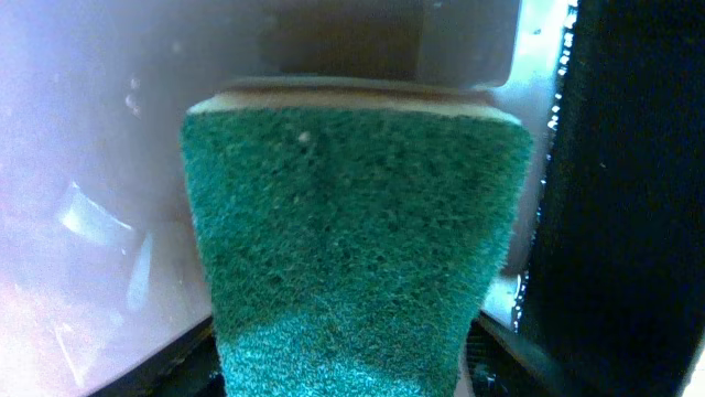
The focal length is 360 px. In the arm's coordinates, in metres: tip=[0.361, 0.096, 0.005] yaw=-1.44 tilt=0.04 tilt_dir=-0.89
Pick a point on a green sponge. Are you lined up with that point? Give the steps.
Green sponge: at (354, 202)
Going straight down, the gripper lands at: (348, 328)
Error right in the image: about 0.000 m
Error up in the image: about 0.044 m
Image right, in the arm's axes = (cos(yaw), sin(yaw)) = (cos(-1.44), sin(-1.44)) = (0.130, -0.991)
Image up, in the arm's axes = (-sin(yaw), cos(yaw)) = (0.991, 0.130)
Move = error right * image right + error up * image up = 0.000 * (0.130, -0.991) + 0.044 * (0.991, 0.130) = (0.044, 0.006) m
Goal = tip + move = (0.361, 0.096) + (0.044, 0.006) = (0.405, 0.102) m
Length of the move = sqrt(0.044^2 + 0.006^2) = 0.044 m
Lined up (within 0.02 m)? 0.044 >= 0.02, so no
